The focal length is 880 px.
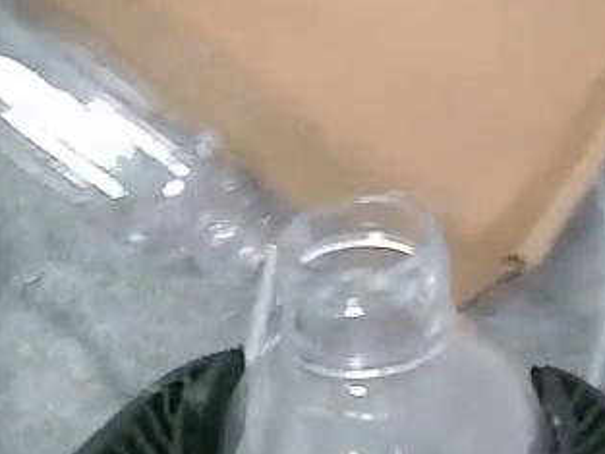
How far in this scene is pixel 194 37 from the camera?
25.8 centimetres

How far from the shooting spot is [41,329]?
23.1cm

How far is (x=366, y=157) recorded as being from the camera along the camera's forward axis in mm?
254

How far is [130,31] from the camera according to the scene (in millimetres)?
234

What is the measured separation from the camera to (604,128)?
0.670ft

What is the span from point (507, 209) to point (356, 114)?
0.05 m

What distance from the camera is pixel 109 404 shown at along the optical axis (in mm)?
228

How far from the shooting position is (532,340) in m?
0.24

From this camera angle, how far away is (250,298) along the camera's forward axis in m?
0.24

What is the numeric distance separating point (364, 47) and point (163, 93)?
6.3 cm

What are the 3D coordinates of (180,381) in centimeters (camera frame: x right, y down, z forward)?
(-1.7, 2.2, 12.5)

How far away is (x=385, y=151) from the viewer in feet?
0.84

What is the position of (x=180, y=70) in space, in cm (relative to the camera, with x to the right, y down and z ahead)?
(-3.2, -4.1, 23.2)

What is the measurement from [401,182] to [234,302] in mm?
59

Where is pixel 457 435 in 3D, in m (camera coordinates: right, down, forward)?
(0.020, 0.026, 0.109)

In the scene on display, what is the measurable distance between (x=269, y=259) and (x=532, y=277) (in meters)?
0.08

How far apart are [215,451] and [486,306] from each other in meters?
0.14
